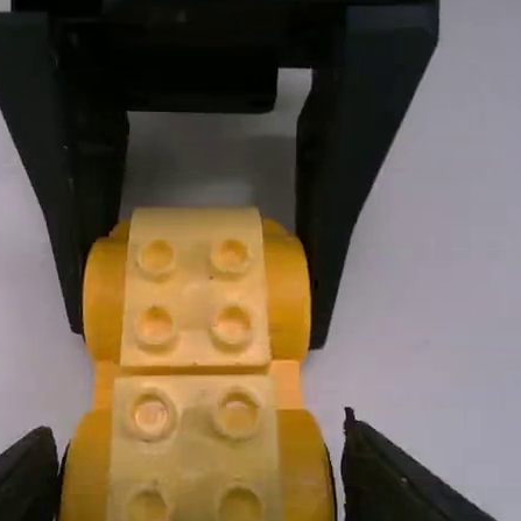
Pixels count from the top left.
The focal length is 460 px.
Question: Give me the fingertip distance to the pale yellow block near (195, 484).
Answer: 0.4 in

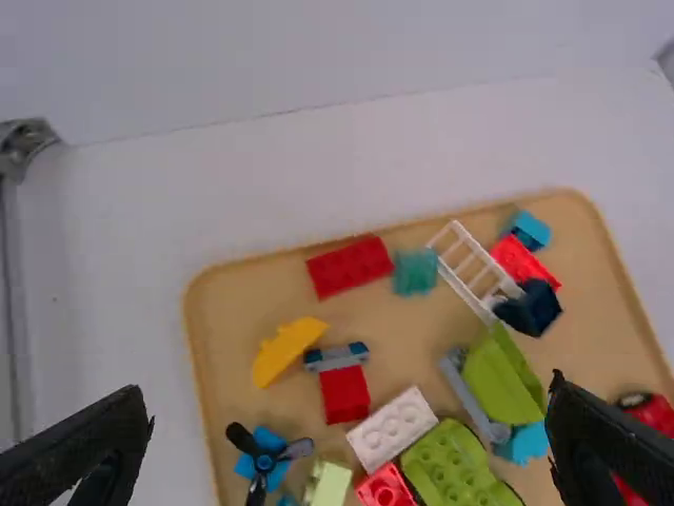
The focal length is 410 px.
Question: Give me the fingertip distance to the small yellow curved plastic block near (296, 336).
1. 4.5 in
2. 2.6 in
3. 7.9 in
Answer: 3

